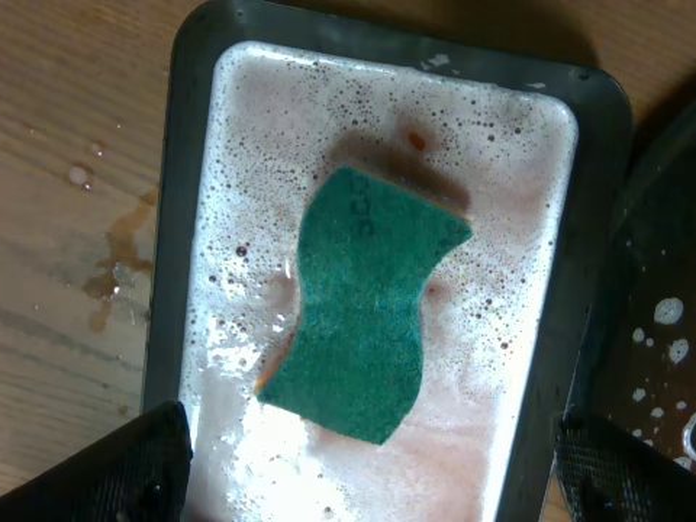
<question>What's the range from the camera to the rectangular pinkish tray located at (180, 218)?</question>
<answer>About 21.5 centimeters</answer>
<question>Give an estimate of the distance between the rectangular pinkish tray located at (180, 218) and the green sponge located at (364, 303).</question>
<answer>About 9.1 centimeters</answer>
<question>Please give distance of pixel (195, 338) from pixel (208, 403).</question>
<answer>About 3.4 centimeters</answer>
<question>Estimate how far from the lens the green sponge located at (364, 303) is.</question>
<answer>About 21.1 centimeters</answer>
<question>Camera distance of pixel (638, 287)?</question>
<answer>About 23.5 centimeters</answer>
<question>Measure the straight-line distance from pixel (18, 93) to pixel (638, 287).</question>
<answer>About 31.1 centimeters</answer>
<question>Estimate the distance between the camera and pixel (18, 93).</question>
<answer>About 21.6 centimeters</answer>
<question>distance camera pixel (208, 403)</question>
<answer>About 23.4 centimeters</answer>
